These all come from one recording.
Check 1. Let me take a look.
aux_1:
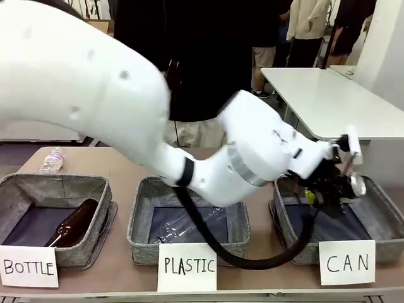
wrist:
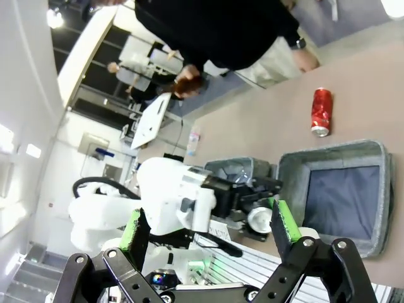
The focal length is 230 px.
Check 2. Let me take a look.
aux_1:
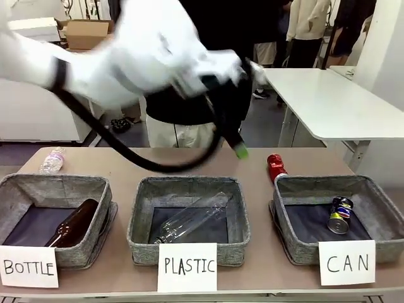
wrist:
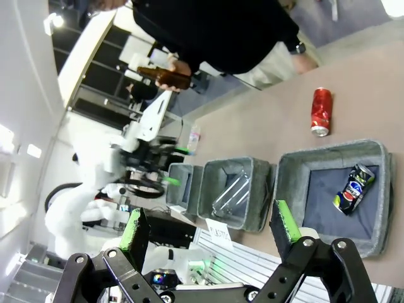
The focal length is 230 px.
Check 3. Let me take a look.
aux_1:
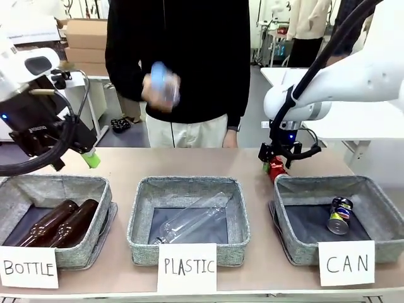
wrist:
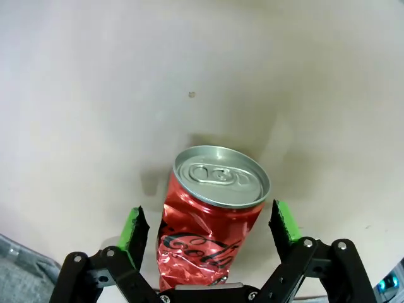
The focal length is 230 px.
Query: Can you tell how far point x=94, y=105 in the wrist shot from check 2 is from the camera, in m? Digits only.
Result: 5.32
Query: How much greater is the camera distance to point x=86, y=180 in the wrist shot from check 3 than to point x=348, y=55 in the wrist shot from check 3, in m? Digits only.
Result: 0.05
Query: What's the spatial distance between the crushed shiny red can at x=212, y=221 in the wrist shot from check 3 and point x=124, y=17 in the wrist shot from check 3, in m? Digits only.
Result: 0.11
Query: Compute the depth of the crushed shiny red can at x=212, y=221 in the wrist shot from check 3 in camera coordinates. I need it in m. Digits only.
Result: 0.11
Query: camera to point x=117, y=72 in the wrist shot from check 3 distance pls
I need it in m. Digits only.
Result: 0.11
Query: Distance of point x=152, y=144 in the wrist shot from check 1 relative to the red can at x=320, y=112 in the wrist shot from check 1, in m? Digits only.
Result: 2.24
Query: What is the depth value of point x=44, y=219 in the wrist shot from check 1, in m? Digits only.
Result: 4.28
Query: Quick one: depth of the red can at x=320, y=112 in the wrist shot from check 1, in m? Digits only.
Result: 0.55
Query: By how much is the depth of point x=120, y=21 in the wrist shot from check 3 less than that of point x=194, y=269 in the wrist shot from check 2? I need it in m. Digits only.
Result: 0.93
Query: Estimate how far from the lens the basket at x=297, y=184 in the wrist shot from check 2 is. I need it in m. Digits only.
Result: 0.58
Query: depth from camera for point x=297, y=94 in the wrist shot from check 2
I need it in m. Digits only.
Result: 0.71
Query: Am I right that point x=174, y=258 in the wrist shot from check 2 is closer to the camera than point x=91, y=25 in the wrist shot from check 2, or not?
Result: yes
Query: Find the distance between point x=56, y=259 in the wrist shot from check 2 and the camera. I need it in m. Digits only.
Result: 3.89
